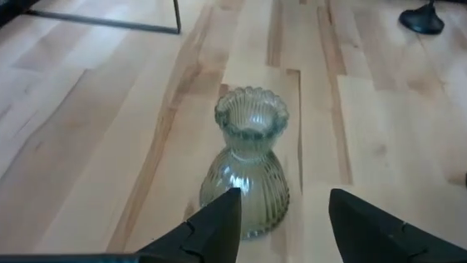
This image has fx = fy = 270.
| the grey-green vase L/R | Left. |
